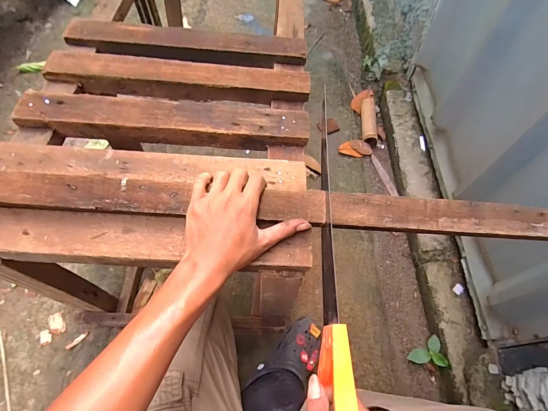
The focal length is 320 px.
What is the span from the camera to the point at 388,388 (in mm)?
711

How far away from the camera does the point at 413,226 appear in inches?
15.66

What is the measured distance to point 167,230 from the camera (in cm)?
41.0

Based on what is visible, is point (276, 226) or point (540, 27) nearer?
point (276, 226)

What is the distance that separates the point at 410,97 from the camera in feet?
3.593

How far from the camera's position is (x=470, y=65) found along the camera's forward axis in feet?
2.427

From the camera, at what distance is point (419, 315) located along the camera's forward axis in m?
0.805

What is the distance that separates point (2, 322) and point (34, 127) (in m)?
0.534

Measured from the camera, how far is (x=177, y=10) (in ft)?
3.931

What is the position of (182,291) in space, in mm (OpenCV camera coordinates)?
(-96, 90, 334)

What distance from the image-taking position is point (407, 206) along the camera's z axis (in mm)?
402

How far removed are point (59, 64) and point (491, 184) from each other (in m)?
0.850

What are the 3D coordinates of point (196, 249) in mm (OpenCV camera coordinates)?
(-87, 49, 358)

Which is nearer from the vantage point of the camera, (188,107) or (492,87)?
(188,107)

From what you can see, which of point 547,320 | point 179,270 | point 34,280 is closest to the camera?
point 179,270

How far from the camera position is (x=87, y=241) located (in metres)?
0.400

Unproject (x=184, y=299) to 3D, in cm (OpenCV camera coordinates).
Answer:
(-9.2, 9.7, 32.8)

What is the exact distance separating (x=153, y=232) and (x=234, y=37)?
1.392 feet

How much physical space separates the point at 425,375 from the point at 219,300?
52.4 cm

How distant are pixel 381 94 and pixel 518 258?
2.445 feet

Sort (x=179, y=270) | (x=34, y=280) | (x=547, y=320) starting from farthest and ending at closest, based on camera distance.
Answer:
(x=547, y=320) → (x=34, y=280) → (x=179, y=270)

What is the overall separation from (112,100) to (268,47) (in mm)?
301

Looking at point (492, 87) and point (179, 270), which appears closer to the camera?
point (179, 270)
